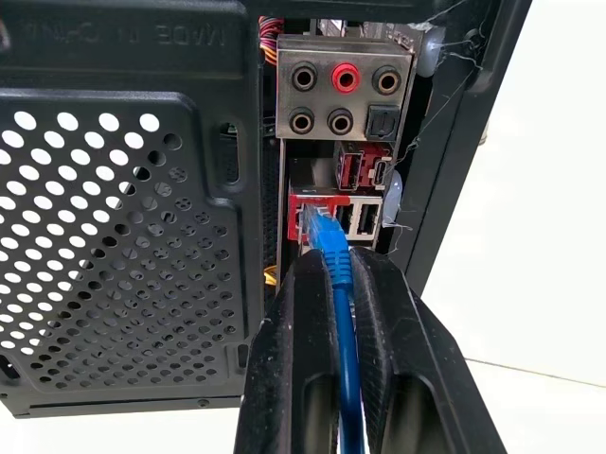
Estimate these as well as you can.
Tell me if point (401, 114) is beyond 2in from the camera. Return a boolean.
True

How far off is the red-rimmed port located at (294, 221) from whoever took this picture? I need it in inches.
~5.3in

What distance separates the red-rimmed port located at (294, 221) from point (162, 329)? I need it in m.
~0.076m

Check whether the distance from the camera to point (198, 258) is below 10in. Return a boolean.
True

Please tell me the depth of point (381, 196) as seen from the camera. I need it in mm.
~131mm

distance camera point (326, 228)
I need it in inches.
~4.4in

